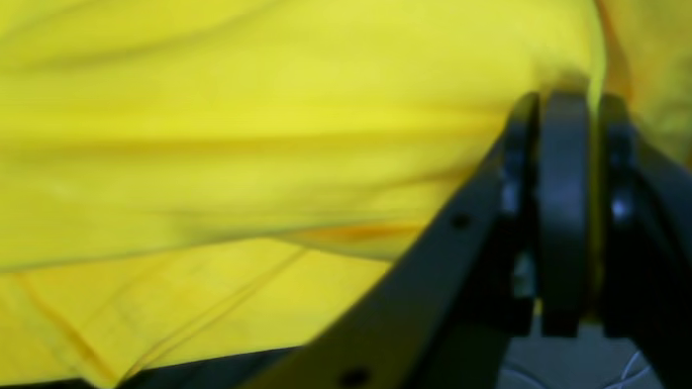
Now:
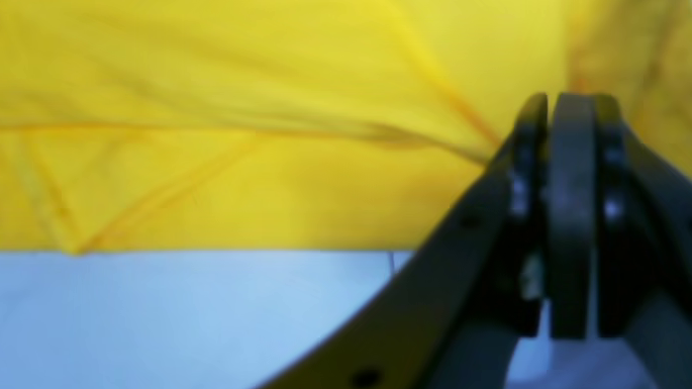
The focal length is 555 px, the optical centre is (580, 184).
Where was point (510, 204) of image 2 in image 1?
on the gripper
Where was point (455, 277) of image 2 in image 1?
on the gripper
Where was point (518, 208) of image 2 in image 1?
on the gripper
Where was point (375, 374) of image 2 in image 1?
on the gripper
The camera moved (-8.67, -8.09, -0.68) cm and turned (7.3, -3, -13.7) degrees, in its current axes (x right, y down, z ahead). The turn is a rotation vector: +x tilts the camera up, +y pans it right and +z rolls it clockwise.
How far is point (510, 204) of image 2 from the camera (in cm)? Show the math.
Same point in image 1: it moves with the camera, so can't triangulate
Estimated depth ≈ 9.0 cm
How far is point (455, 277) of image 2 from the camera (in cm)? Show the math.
Same point in image 1: it moves with the camera, so can't triangulate
Estimated depth ≈ 7.4 cm
